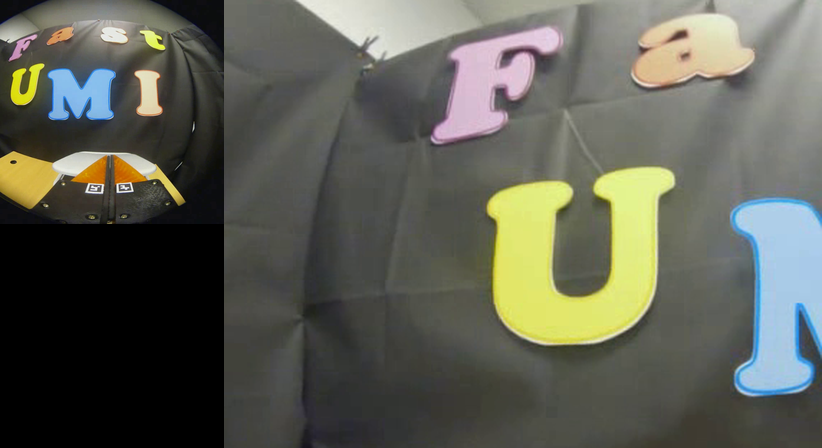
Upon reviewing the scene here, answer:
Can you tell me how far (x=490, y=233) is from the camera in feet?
2.585

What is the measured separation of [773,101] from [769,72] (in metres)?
0.076

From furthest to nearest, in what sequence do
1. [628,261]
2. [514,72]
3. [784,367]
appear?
[514,72] → [628,261] → [784,367]

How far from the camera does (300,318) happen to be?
951 mm

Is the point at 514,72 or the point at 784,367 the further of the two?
the point at 514,72

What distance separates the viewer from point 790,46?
26.81 inches

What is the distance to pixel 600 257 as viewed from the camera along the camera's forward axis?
2.251 ft

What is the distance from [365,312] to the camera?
0.850 m

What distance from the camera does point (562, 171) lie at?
77.2 cm

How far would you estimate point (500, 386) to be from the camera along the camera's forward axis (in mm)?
673

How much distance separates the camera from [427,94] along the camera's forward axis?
1.003m

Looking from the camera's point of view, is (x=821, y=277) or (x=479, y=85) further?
(x=479, y=85)

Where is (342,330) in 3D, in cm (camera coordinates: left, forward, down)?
(37.5, 86.4, 20.9)

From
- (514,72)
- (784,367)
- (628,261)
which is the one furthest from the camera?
(514,72)

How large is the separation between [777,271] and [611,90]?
0.472m

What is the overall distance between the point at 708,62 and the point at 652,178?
0.282 metres

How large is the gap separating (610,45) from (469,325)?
645 millimetres

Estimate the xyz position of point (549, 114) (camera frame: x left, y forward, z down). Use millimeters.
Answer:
(-36, 841, -232)

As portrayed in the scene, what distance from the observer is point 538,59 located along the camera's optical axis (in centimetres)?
91.8

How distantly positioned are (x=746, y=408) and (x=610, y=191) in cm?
42.4

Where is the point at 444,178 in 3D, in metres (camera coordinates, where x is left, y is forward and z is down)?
(0.153, 0.882, -0.103)

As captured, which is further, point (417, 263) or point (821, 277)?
point (417, 263)

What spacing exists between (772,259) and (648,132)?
0.317 m
